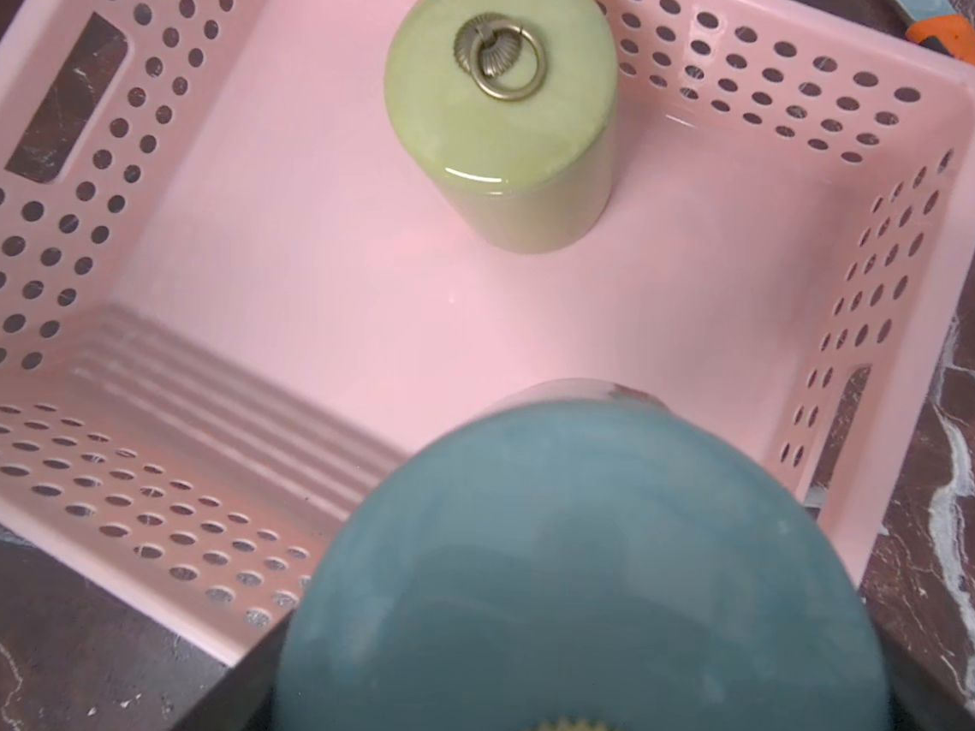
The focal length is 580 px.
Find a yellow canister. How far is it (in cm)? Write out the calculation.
Pixel: (502, 74)
Endpoints: (386, 101), (614, 112)
Size in the image = sqrt((614 - 386)^2 + (112 - 101)^2) = 228 px
Real size ≈ 7.6 cm
Depth = focal length * real size / size in the image = 580 * 7.6 / 228 = 19.3 cm
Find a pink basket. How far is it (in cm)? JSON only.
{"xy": [166, 327], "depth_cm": 27.9}
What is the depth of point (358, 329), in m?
0.272
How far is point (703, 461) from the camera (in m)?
0.074
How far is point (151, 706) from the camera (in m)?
0.255
